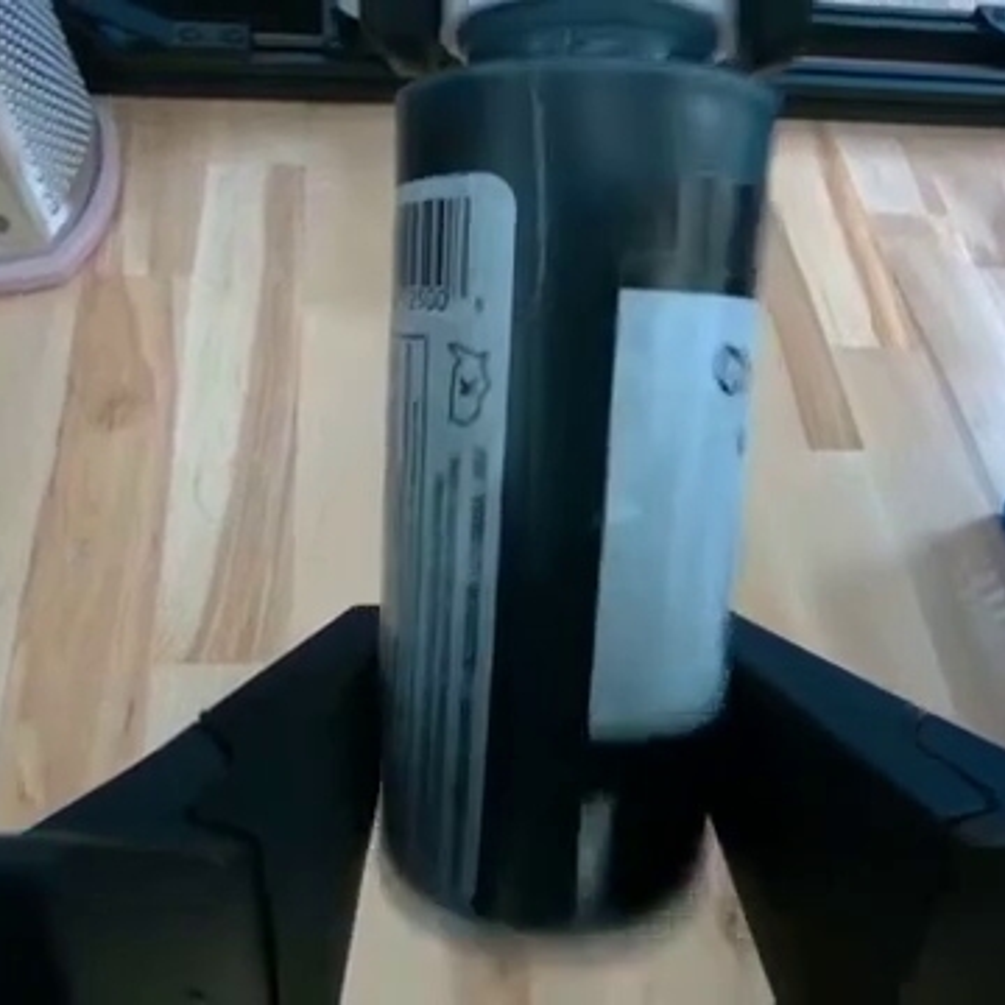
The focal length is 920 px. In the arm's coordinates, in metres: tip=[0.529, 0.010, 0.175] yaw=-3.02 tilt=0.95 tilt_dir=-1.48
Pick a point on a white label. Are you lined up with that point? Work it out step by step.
White label: at (682, 375)
Spot straight below the gripper: (550, 654)
Offset right in the picture ≈ 0.006 m
Offset up in the picture ≈ 0.005 m
Picture right, in the arm's axes = (cos(yaw), sin(yaw)) = (cos(-3.02), sin(-3.02)) = (-0.993, -0.121)
Picture up, in the arm's axes = (-sin(yaw), cos(yaw)) = (0.121, -0.993)
Move = offset right × picture right + offset up × picture up = 0.006 × (-0.993, -0.121) + 0.005 × (0.121, -0.993) = (-0.005, -0.006) m
New position = tip + move = (0.529, 0.010) + (-0.005, -0.006) = (0.524, 0.004) m
Distance to move = √((-0.005)² + (-0.006)²) = 0.008 m
Lined up (within 0.02 m)? 0.008 < 0.02, so yes
